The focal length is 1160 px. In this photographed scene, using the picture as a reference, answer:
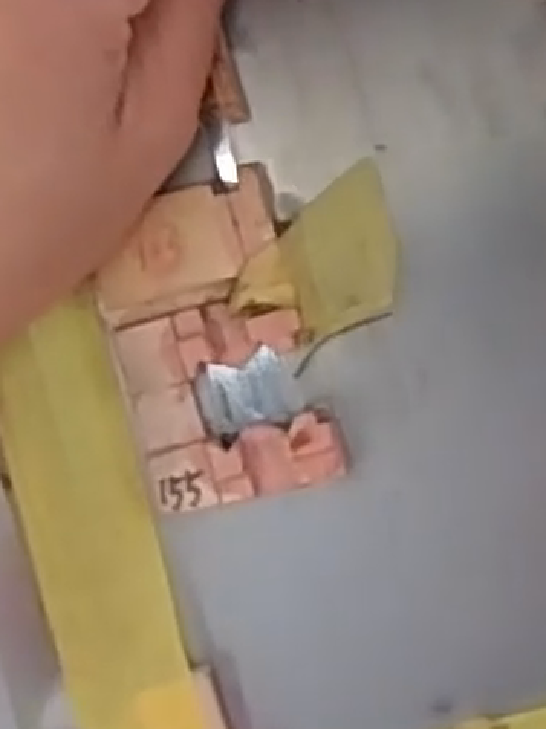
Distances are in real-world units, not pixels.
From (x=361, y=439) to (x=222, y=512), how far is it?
30 millimetres

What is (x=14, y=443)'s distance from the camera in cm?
22.7

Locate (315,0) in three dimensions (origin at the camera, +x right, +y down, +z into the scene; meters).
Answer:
(0.008, -0.070, 0.216)

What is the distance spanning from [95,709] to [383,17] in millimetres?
142

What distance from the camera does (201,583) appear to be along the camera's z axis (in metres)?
0.230

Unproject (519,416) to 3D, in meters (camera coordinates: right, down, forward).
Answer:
(0.047, 0.010, 0.220)

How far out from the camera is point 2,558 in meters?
0.233

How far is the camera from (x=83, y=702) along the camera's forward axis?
0.231 metres

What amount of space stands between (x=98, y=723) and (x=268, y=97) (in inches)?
4.85

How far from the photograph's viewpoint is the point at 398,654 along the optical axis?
0.745 ft

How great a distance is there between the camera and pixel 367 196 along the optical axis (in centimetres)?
21.5

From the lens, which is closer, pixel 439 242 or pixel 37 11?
pixel 37 11

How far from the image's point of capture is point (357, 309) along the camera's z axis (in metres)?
0.218

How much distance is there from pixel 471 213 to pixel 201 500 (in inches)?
2.93

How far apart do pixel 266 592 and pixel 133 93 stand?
0.324 ft

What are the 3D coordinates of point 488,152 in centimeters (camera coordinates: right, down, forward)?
(4.1, -4.0, 21.3)

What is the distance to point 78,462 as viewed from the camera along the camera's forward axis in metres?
0.227

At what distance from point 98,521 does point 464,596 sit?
0.233ft

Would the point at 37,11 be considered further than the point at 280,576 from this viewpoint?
No

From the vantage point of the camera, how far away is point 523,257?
0.215m

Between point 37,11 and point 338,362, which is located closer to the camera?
point 37,11
